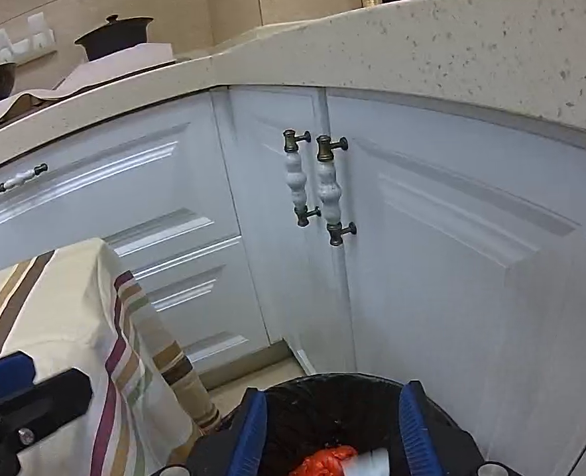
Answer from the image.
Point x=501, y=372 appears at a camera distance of 0.262 m.
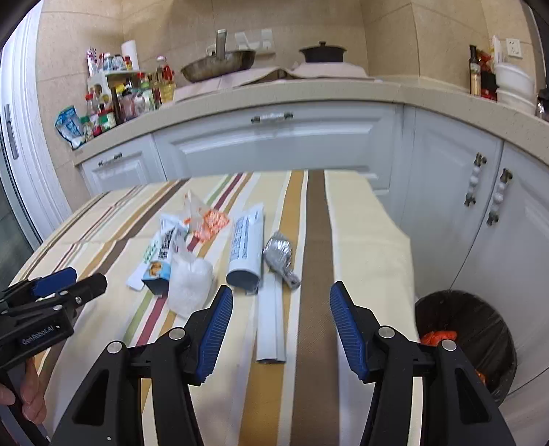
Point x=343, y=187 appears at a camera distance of 0.344 m.
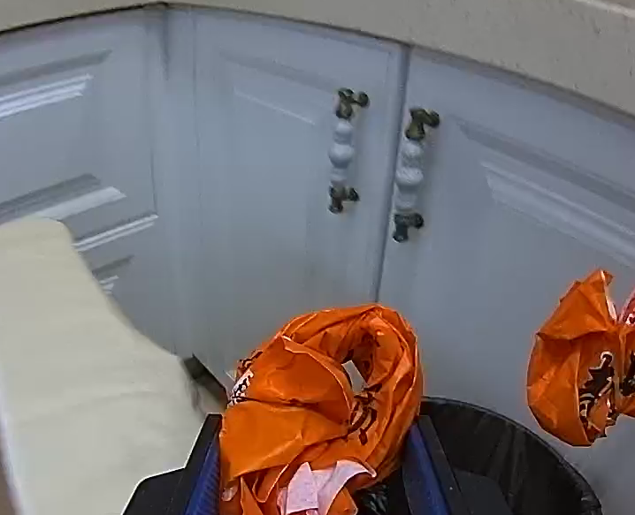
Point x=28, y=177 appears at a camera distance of 0.631 m.
